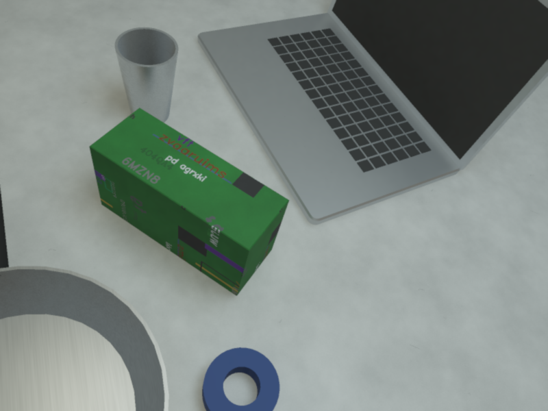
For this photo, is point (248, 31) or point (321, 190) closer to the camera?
Point (321, 190)

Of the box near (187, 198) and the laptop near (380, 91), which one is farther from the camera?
The laptop

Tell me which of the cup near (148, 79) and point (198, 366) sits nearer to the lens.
Point (198, 366)

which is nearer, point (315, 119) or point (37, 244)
Point (37, 244)

